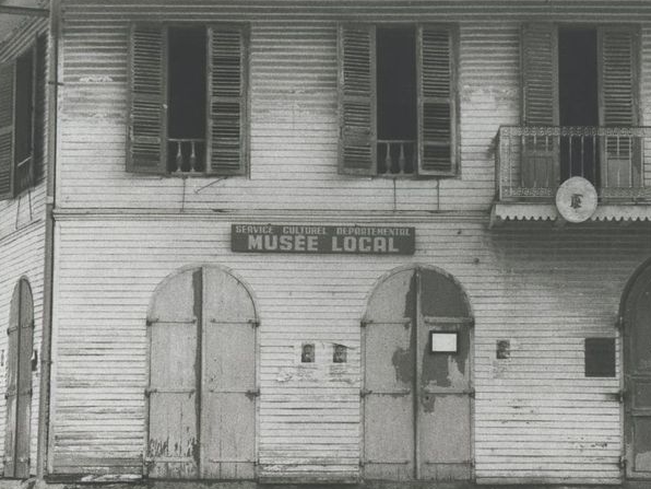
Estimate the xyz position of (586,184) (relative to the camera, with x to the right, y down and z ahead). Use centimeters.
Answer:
(294, -68, 1673)

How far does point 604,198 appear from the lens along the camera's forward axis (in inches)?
673

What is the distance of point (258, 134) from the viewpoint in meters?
17.7

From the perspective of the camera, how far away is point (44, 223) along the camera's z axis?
59.2 ft

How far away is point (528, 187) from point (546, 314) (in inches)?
60.5

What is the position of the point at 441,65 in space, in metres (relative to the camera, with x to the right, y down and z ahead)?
(1.40, -2.15, 17.88)

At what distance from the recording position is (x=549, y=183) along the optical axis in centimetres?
1770

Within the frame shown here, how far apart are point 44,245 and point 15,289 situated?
5.22 feet

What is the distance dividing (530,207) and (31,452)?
6790mm

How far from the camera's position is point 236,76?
701 inches

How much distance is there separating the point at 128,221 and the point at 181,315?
1.29 metres

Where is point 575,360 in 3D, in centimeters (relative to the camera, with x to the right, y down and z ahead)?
(296, 137, 1756)

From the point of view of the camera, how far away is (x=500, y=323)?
17.7 m

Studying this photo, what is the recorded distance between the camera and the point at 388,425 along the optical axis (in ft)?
57.3

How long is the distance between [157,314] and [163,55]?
3096 mm

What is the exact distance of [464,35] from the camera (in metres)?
17.9

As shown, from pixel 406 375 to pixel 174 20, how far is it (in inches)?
199

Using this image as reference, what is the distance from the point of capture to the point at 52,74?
17.6 m
